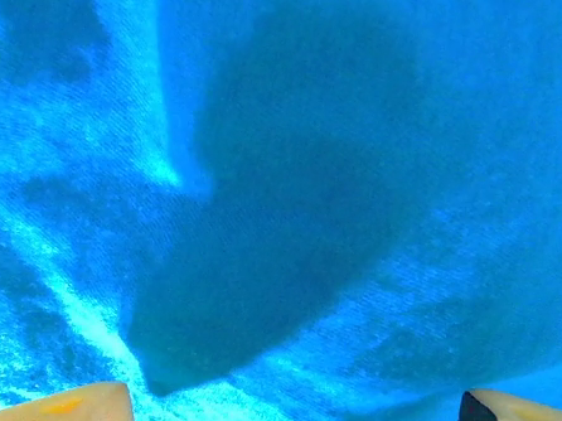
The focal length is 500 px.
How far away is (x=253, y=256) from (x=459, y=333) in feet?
0.147

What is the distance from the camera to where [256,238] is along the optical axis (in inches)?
3.38

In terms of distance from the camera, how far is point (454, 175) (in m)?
0.083

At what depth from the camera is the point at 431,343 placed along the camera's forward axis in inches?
3.87

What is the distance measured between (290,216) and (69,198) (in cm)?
3.7

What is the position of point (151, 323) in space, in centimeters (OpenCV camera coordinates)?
(-2.4, 2.1, 9.3)

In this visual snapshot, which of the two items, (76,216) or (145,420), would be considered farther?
(145,420)

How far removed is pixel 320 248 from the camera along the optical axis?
0.088 meters

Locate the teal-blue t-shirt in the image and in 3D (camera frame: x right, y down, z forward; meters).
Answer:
(306, 182), at (0.004, -0.005, 0.083)

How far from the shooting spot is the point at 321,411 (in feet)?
0.346

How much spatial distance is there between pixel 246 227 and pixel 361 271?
2.3 cm

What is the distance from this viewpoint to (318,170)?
0.269 ft

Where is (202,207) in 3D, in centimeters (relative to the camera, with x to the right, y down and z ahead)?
(-1.3, 0.0, 8.4)

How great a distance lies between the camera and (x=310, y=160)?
0.081 m

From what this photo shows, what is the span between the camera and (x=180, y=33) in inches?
2.89

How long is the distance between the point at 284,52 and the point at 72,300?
0.190 feet
